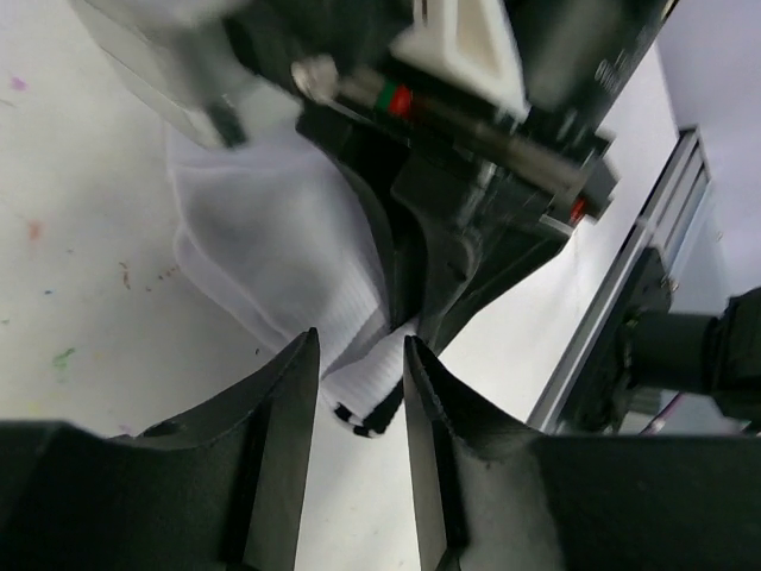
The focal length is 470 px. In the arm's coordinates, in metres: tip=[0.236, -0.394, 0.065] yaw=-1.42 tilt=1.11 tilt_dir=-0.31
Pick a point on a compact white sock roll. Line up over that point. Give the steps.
Compact white sock roll: pixel (276, 243)
Going straight down, the gripper lands at: (281, 336)
Offset right in the image ≈ -0.003 m
Offset up in the image ≈ 0.037 m
Image right, in the arm's axes = (cos(yaw), sin(yaw)) = (cos(-1.42), sin(-1.42)) = (0.150, -0.989)
Image up, in the arm's axes = (-sin(yaw), cos(yaw)) = (0.989, 0.150)
Move = offset right × image right + offset up × image up = -0.003 × (0.150, -0.989) + 0.037 × (0.989, 0.150) = (0.036, 0.009) m
Target = tip + move = (0.236, -0.394) + (0.036, 0.009) = (0.272, -0.385) m
Distance to move = √(0.036² + 0.009²) = 0.037 m
Lined up before moving (within 0.02 m)? 0.037 ≥ 0.02, so no
